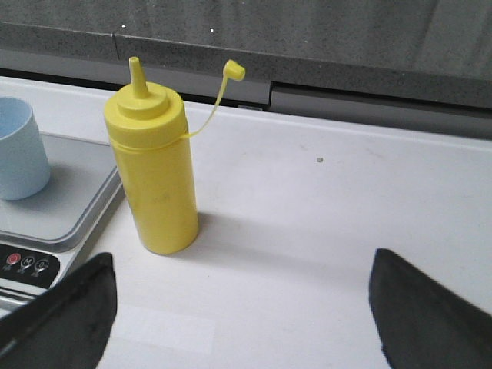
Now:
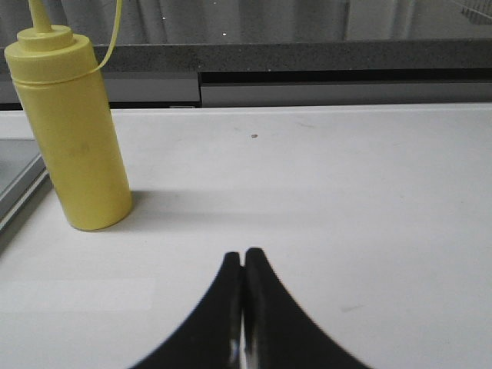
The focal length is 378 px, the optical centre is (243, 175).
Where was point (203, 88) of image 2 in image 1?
[274, 93]
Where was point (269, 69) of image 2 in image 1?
[347, 88]
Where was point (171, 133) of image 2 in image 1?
[237, 143]
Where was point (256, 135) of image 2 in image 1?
[322, 159]
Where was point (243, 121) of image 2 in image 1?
[310, 137]
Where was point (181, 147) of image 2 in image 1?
[246, 163]
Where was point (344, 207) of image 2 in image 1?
hidden
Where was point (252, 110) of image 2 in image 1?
[321, 123]
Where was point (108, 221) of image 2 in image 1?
[177, 247]
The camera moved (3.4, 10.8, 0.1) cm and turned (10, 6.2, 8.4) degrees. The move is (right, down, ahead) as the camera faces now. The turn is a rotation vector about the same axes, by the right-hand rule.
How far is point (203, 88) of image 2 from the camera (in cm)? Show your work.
Match in image 1: (274, 93)
Lens distortion: small
With the camera's turn undone = (274, 93) rotated by (-10, -6.2, -8.4) degrees = (226, 160)
Disparity in y = 160 − 88 = 72 px
Pixels from centre = 160 − 175 = -15 px
Depth = (focal length × move down − pixels from centre × move ahead) / disparity = (378 × 10.8 − (-15) × 0.1) / 72 = (4082.4 − (-1.5)) / 72 = 4083.9 / 72 = 56.7 cm
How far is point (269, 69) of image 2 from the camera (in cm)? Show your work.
Match in image 1: (347, 88)
Lens distortion: small
With the camera's turn undone = (347, 88) rotated by (-10, -6.2, -8.4) degrees = (294, 146)
Disparity in y = 146 − 69 = 77 px
Pixels from centre = 146 − 175 = -29 px
Depth = (focal length × move down − pixels from centre × move ahead) / disparity = (378 × 10.8 − (-29) × 0.1) / 77 = (4082.4 − (-2.9)) / 77 = 4085.3 / 77 = 53.1 cm
